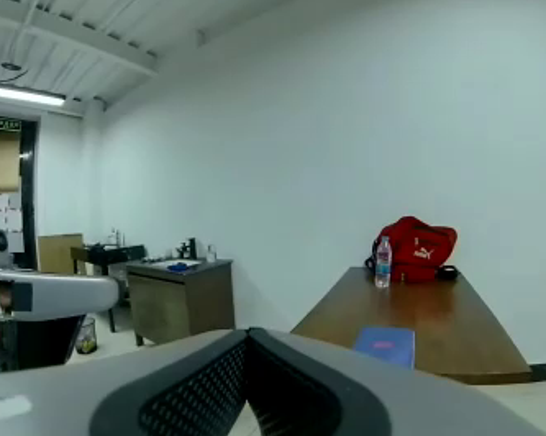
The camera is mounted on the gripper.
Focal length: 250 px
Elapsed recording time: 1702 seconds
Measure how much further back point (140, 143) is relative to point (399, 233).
About 1.27 metres
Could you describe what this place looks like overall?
It's a plain room with pale walls, a white beamed ceiling and a bright strip light. A brown table with a few belongings stands on the right, while a cluttered desk or cabinet sits toward the back left near a doorway. Grey and black parts of what looks like the robot or gripper fill the foreground.
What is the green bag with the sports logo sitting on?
The bag is actually red, and it's sitting on a brown wooden table.
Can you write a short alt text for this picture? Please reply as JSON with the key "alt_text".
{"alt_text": "A red bag, a clear water bottle and a blue book-like item on a brown table in a white-walled room, with a desk in the background."}
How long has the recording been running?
It has been running for 1702 seconds.
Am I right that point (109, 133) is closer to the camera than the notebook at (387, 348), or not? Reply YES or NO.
NO
